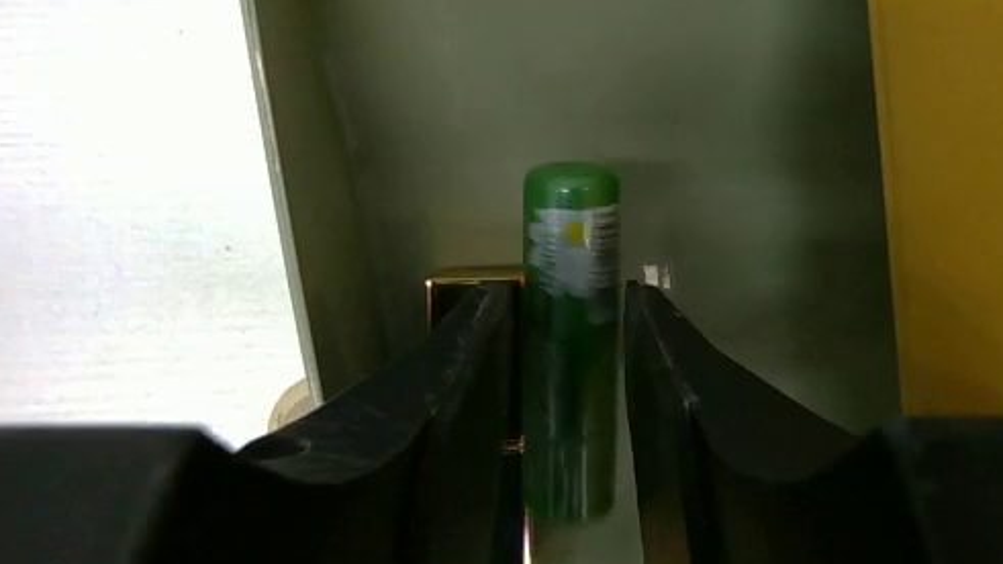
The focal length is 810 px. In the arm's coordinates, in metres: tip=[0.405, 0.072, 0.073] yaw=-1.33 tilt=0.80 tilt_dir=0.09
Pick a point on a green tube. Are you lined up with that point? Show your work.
Green tube: at (572, 354)
Going straight down, the gripper lands at: (565, 299)
Gap right in the image: about 0.000 m
Gap up in the image: about -0.007 m
Image right, in the arm's axes = (cos(yaw), sin(yaw)) = (cos(-1.33), sin(-1.33)) = (0.238, -0.971)
Image up, in the arm's axes = (-sin(yaw), cos(yaw)) = (0.971, 0.238)
Move = gap right * image right + gap up * image up = 0.000 * (0.238, -0.971) + (-0.007) * (0.971, 0.238) = (-0.007, -0.002) m
Goal = tip + move = (0.405, 0.072) + (-0.007, -0.002) = (0.398, 0.070) m
Length of the move = sqrt((-0.007)^2 + (-0.002)^2) = 0.007 m
Lined up (within 0.02 m)? 0.007 < 0.02, so yes
